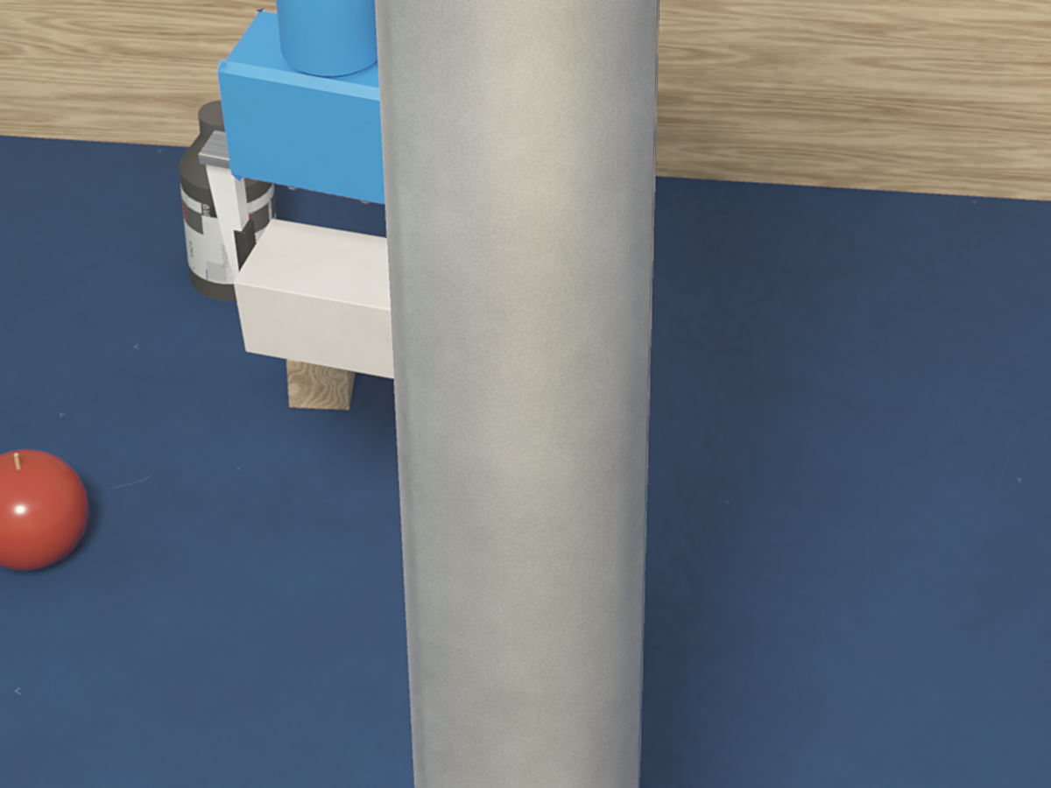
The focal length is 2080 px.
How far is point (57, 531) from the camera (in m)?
1.159
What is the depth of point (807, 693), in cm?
113.4
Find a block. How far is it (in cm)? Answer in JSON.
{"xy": [318, 298], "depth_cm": 94.8}
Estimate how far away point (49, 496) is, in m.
1.155
